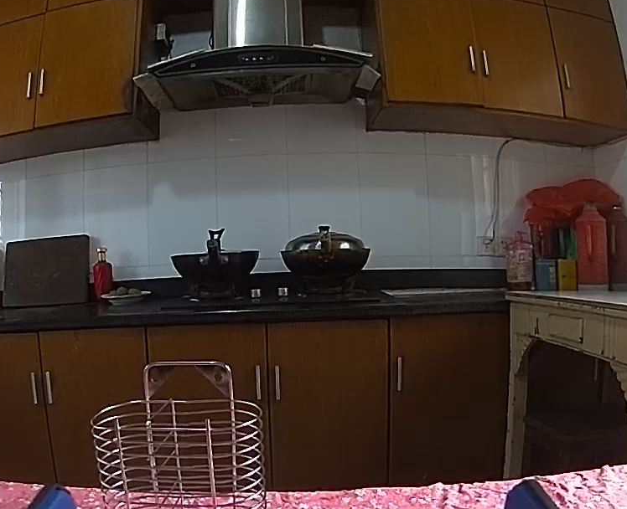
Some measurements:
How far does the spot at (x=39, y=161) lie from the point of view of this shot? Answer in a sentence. The spot at (x=39, y=161) sits 211 cm from the camera.
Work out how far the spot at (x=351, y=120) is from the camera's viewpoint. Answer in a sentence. Seen from the camera, the spot at (x=351, y=120) lies at a depth of 218 cm.
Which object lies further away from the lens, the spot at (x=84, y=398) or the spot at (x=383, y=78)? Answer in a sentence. Between the spot at (x=383, y=78) and the spot at (x=84, y=398), the one that lies farther from the camera is the spot at (x=383, y=78).
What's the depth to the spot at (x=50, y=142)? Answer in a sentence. Judging by eye, the spot at (x=50, y=142) is 192 cm from the camera.
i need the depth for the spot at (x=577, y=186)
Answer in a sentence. The spot at (x=577, y=186) is at a depth of 208 cm.
